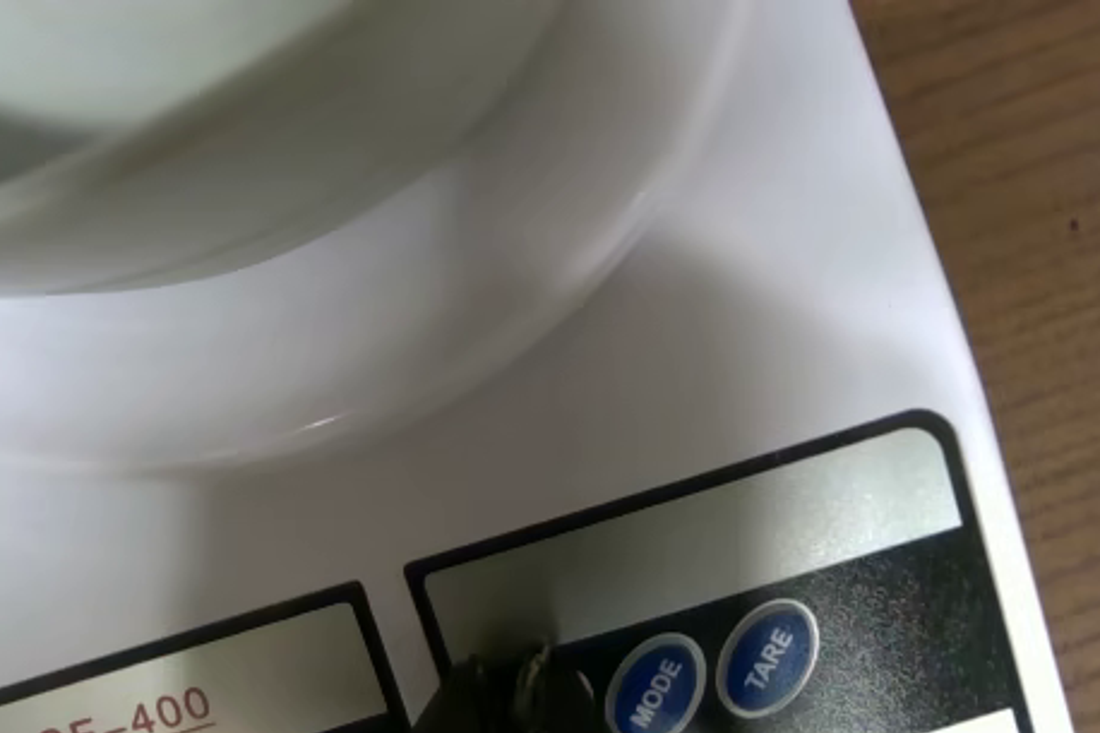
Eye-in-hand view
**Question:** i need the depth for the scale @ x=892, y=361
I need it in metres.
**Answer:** 0.093 m.

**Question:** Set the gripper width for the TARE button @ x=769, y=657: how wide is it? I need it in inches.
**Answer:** 0.6 in.

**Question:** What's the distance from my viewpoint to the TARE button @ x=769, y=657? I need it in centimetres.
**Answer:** 9.5 cm.

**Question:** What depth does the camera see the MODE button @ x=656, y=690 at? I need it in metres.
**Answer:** 0.096 m.

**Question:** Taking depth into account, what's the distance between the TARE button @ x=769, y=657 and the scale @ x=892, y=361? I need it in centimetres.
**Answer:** 3.9 cm.

